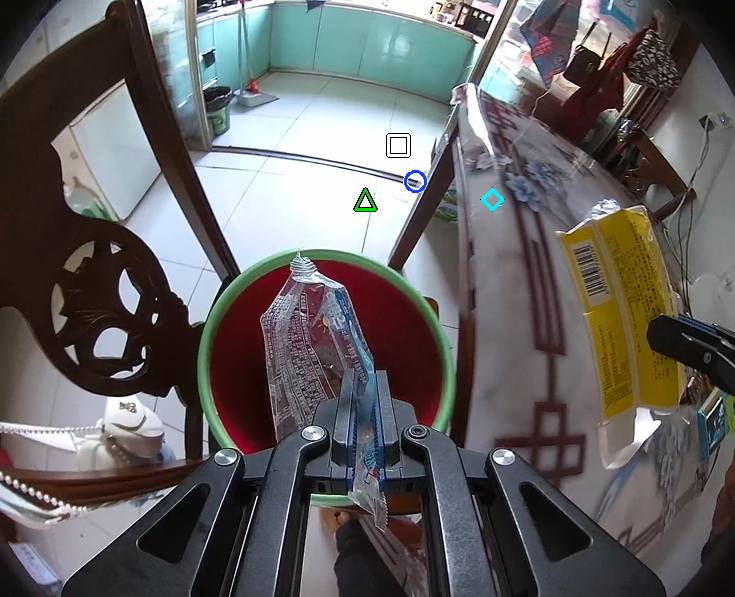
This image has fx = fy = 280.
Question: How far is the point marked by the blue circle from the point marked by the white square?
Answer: 34 cm

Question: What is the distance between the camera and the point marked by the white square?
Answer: 150 cm

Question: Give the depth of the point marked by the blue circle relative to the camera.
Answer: 137 cm

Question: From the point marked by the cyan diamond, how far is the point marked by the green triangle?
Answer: 103 cm

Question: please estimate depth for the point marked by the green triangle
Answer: 124 cm

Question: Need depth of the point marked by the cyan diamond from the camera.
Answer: 28 cm

